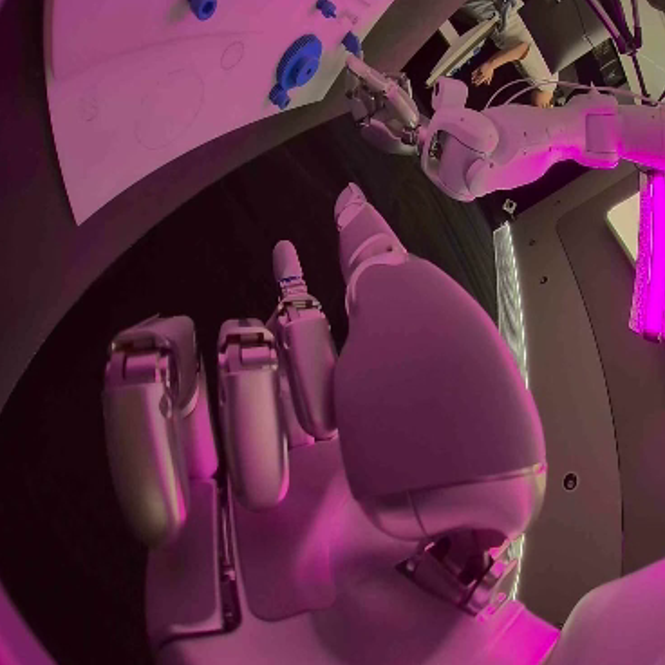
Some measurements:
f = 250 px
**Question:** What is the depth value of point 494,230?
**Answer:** It's 246.0 cm away.

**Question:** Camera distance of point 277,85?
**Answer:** Around 21.6 cm.

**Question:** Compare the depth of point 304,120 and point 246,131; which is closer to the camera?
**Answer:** Point 246,131 is closer.

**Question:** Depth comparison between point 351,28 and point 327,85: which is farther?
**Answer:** The farther one is point 327,85.

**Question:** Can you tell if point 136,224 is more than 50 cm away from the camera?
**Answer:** no

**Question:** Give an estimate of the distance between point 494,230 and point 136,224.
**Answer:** Estimated: 327.3 cm.

